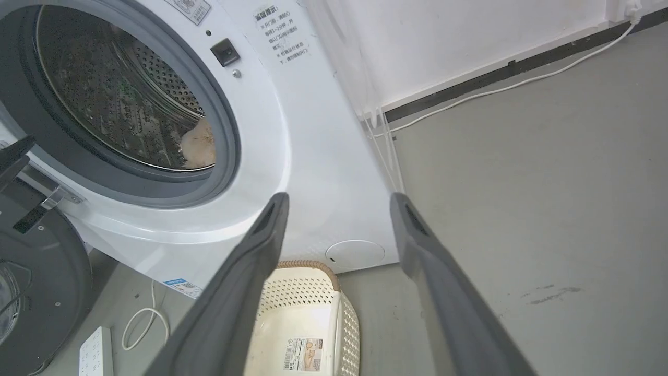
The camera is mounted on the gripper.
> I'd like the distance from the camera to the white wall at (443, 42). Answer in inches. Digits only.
28
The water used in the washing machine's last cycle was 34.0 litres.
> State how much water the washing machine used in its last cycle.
The washing machine used 34.0 litres of water in its last cycle.
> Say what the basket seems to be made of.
The basket seems to be made of plastic.
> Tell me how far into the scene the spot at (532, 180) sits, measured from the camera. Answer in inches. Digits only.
21
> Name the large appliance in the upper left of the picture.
A front-loading washing machine
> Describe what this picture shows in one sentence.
A gripper's two dark fingers reach toward a white front-loading washing machine with its door open, with a cream basket on the grey floor below it.
